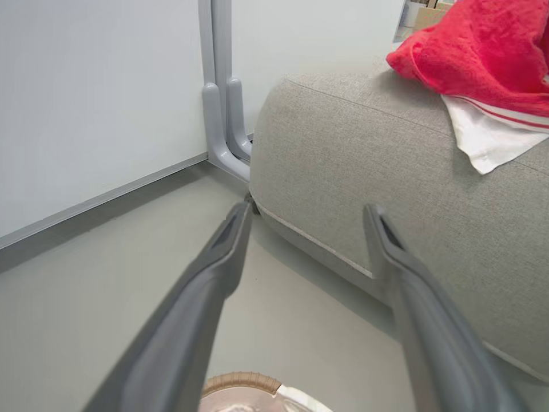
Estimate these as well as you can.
In the real scene, the point at (x=138, y=199) and the point at (x=409, y=149) are separated by 57.9 cm, point to point.
The distance from the point at (x=453, y=138) to the point at (x=232, y=117) is 51.8 cm.
As for the point at (x=232, y=117) and the point at (x=409, y=149), the farther away is the point at (x=232, y=117).
The camera sees the point at (x=138, y=199) at a depth of 65.2 cm.
